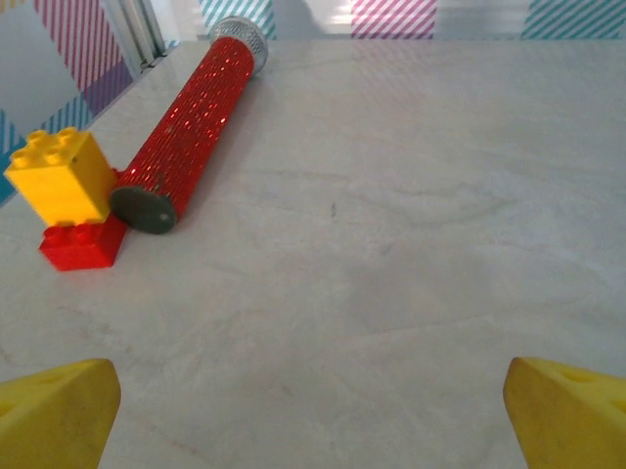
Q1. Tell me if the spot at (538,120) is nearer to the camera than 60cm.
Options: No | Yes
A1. Yes

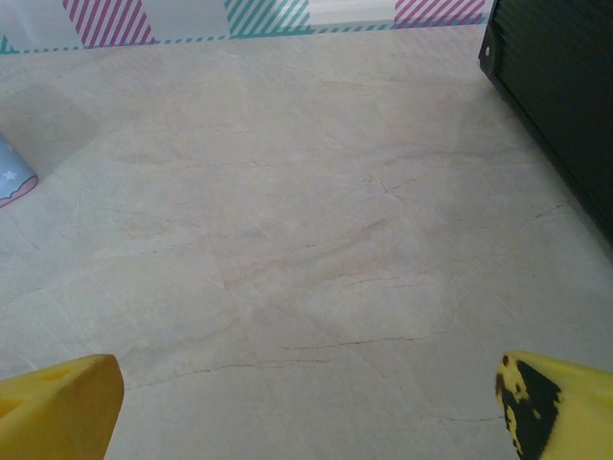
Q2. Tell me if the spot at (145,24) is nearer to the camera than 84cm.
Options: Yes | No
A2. Yes

